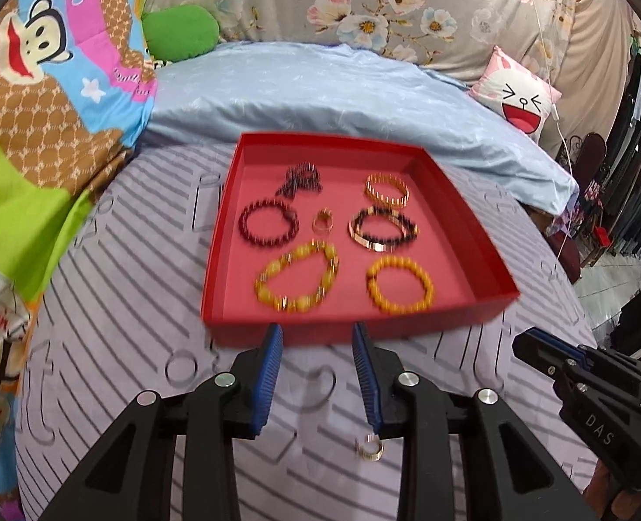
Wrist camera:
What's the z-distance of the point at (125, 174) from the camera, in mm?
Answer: 288
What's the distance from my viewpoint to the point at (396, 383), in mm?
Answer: 75
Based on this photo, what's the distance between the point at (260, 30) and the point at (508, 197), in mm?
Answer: 1111
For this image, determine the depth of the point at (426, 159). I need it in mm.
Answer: 317
